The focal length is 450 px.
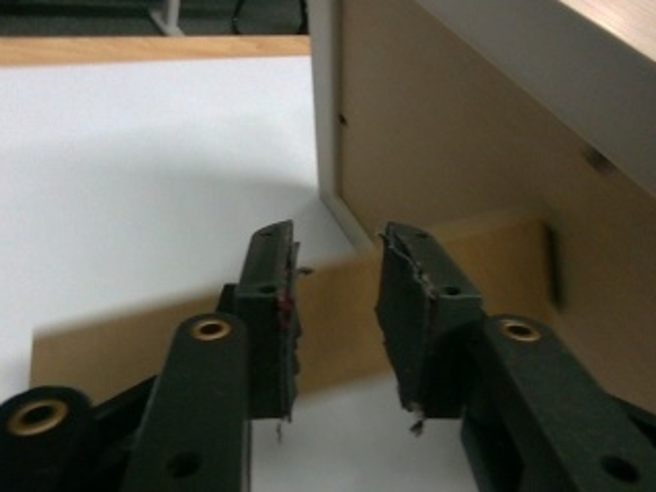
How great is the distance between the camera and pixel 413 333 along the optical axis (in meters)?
0.084

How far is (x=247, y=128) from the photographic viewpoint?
352 millimetres

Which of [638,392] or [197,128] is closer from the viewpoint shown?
[638,392]

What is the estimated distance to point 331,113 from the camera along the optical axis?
0.261 metres

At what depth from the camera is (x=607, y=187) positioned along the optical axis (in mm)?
145

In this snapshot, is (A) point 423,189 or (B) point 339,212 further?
(B) point 339,212

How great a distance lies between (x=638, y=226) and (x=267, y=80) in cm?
34.7

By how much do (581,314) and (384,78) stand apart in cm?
13.4

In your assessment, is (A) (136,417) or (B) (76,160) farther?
(B) (76,160)

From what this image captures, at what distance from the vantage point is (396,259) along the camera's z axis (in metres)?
0.096

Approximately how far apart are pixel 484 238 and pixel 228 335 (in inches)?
4.66

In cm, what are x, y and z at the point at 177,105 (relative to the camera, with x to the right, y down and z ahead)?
(-11.9, -11.0, 34.2)

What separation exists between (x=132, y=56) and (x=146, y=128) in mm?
138

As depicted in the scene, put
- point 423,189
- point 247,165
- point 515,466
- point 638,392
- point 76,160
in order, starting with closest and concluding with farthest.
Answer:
point 515,466
point 638,392
point 423,189
point 76,160
point 247,165

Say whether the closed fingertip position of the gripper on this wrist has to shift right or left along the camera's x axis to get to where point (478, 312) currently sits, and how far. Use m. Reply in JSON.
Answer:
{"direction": "right", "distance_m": 0.024}

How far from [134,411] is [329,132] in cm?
22.8

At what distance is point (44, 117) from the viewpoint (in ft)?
0.928

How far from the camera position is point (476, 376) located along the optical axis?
74 millimetres

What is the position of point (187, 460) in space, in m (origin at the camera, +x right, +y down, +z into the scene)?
(-0.016, 0.024, 0.049)

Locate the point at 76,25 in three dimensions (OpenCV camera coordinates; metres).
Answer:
(-0.925, -0.813, 1.568)

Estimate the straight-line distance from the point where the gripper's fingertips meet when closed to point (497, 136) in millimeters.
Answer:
101

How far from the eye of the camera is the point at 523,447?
0.057 meters

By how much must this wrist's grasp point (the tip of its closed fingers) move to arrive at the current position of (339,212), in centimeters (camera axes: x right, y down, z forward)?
(0.5, -3.1, 19.2)

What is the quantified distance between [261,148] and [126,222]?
128 millimetres

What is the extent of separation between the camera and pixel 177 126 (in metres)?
0.325

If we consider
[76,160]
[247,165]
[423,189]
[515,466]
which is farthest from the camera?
[247,165]

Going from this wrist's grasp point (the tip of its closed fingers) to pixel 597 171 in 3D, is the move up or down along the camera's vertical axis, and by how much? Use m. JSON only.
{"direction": "up", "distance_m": 0.031}
